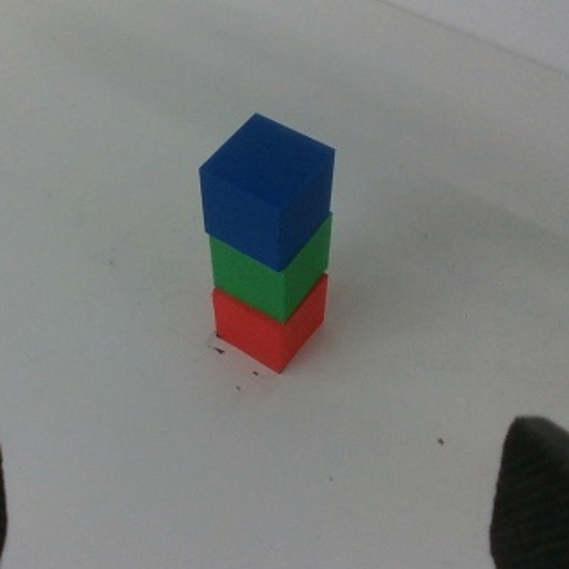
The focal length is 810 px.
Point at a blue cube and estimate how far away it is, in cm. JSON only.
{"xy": [265, 176], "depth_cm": 39.3}
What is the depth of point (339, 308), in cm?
52.2
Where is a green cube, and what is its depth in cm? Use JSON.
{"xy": [272, 290], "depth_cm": 43.5}
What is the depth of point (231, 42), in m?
0.679
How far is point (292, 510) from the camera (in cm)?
44.6
